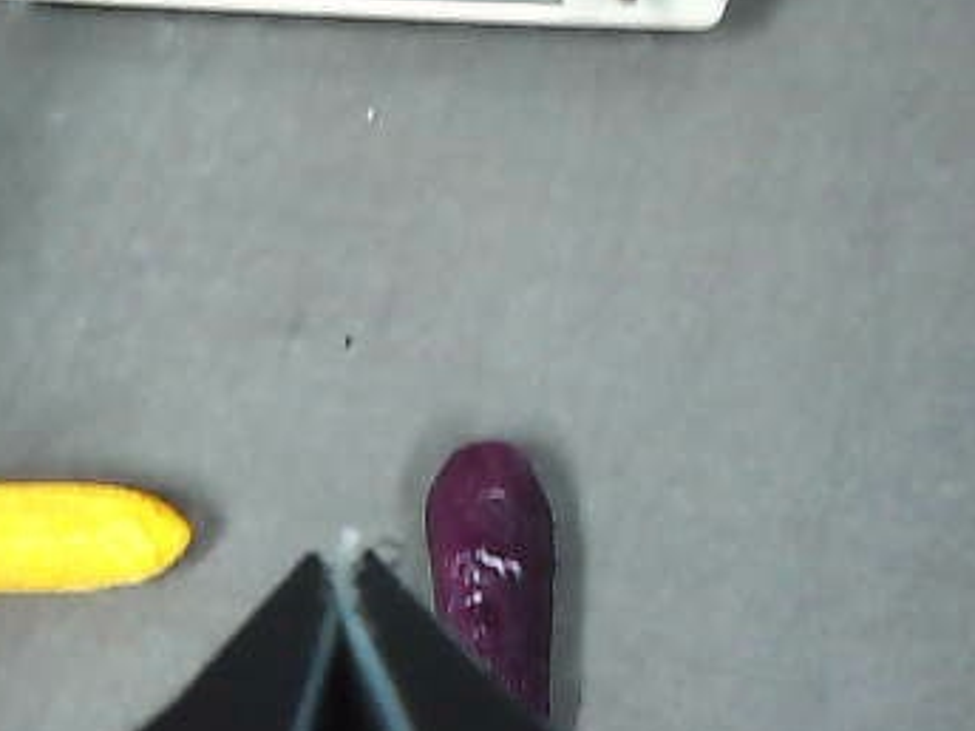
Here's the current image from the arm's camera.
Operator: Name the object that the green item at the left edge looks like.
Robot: It's yellow, not green; perhaps corn or a banana.
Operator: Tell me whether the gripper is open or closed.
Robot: Closed, or nearly so.
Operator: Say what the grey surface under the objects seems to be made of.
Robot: It seems to be made of woven fabric.
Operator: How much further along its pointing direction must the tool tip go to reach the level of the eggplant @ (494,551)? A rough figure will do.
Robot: Along the gripper's pointing direction, the eggplant @ (494,551) lies ahead of the fingertips by 0.25 m.
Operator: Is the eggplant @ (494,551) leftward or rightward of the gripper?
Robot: Measured against the claw, the eggplant @ (494,551) lies right.
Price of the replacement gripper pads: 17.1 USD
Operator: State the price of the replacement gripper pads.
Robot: The replacement gripper pads cost 17.1 USD.
